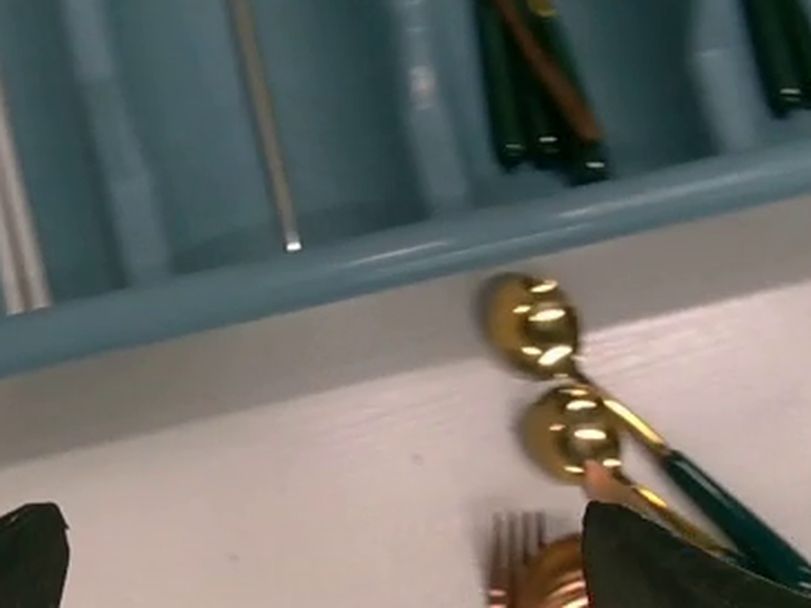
Q: A crop window starts centred on the image; to bring it closer to the silver spoon at column 248, row 59, should it slide left or right?
[A] left
[B] right
A: [A]
Q: Would the silver spoon at column 248, row 59 be on the right or left hand side of a person looking over the camera's shoulder?
[A] left
[B] right
A: [A]
